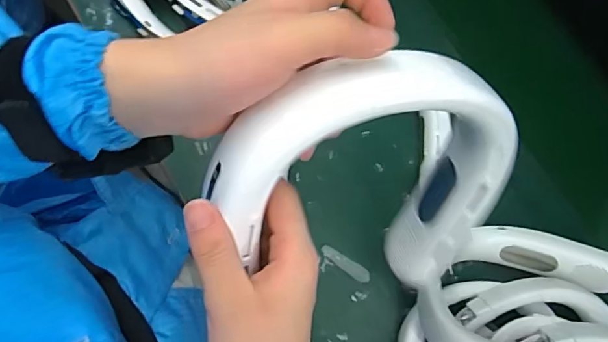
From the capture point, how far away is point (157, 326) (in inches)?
13.44

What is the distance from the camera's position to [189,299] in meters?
0.381

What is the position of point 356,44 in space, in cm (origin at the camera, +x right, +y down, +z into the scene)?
(2.3, -5.6, 20.9)

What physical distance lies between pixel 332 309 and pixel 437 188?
0.272 metres

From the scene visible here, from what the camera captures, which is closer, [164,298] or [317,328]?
[164,298]

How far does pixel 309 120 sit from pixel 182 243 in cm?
25.7

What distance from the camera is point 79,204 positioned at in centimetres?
40.2

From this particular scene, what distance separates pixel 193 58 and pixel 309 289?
125mm

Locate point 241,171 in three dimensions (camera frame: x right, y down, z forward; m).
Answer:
(-0.030, 0.000, 0.230)

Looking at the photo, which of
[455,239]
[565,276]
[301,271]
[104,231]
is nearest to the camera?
[301,271]

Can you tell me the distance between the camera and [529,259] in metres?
0.532

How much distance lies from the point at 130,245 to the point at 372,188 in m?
0.303

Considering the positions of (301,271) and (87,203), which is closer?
(301,271)

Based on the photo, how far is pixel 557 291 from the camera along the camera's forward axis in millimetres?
472

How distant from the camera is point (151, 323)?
0.340 meters

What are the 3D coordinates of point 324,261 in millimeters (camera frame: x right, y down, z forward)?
(24, 107, 558)

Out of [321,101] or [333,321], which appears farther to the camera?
[333,321]

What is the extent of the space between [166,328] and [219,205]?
6.23 inches

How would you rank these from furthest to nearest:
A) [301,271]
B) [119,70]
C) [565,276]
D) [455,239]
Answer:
[565,276]
[455,239]
[301,271]
[119,70]

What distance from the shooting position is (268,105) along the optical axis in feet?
0.737

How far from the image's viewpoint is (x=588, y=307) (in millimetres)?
463

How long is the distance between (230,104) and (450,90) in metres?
0.105

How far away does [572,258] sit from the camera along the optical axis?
20.08 inches
